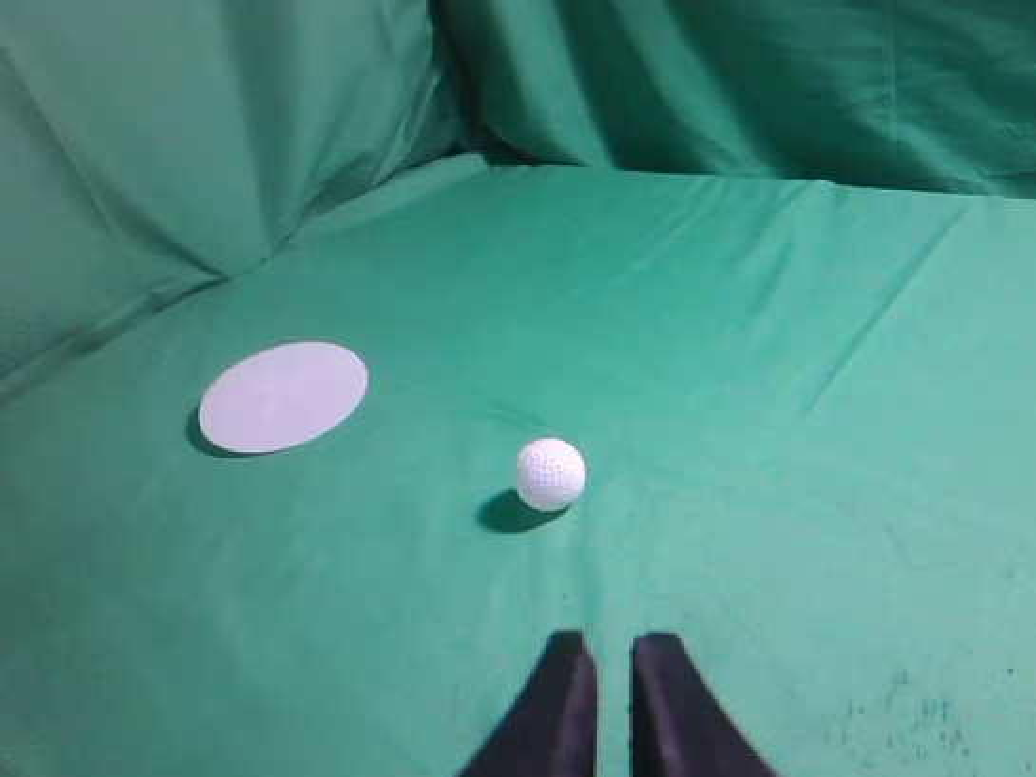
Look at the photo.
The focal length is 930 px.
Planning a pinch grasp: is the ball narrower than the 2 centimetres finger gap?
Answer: no
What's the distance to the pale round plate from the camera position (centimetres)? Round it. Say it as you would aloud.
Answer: sixty-eight centimetres
